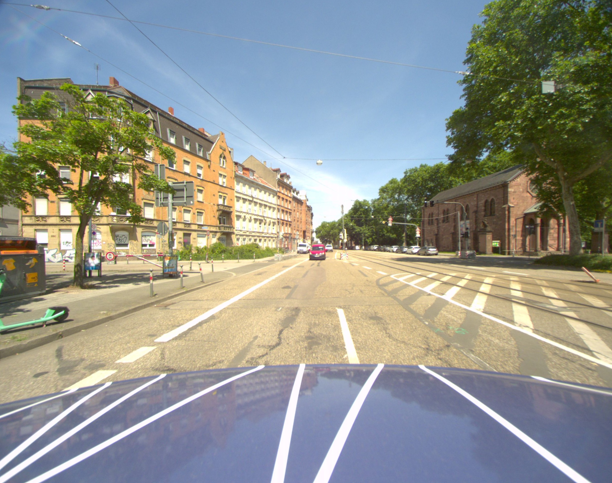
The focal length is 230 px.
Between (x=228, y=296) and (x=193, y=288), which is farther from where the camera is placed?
(x=193, y=288)

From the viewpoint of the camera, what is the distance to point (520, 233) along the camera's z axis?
31.0 metres

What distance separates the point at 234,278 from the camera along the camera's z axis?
1285cm

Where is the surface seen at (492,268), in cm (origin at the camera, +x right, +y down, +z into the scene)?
(1094, 163, 1380)

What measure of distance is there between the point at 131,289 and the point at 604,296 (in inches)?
604

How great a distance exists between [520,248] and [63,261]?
153 ft

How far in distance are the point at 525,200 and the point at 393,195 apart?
127 feet

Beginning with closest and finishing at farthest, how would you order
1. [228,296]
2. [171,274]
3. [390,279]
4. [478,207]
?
[228,296] < [390,279] < [171,274] < [478,207]

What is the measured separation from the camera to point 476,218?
35.7m

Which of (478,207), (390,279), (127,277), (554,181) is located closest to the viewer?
(390,279)

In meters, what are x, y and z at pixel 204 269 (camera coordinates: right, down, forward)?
(-7.52, 2.09, 16.94)

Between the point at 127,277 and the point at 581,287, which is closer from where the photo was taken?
the point at 581,287

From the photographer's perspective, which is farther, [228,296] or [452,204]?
[452,204]

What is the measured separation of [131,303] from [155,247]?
81.8 feet

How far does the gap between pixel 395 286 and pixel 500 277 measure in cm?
572

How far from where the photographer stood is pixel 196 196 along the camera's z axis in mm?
33767

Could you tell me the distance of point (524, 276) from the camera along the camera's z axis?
1065 centimetres

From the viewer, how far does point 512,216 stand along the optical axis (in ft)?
100.0

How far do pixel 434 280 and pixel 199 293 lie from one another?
947 centimetres

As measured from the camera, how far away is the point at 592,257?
49.8 feet

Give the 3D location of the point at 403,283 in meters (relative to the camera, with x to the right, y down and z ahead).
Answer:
(3.76, 1.63, 9.03)

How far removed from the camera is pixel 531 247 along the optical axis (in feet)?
103

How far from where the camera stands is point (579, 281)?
9.39 metres
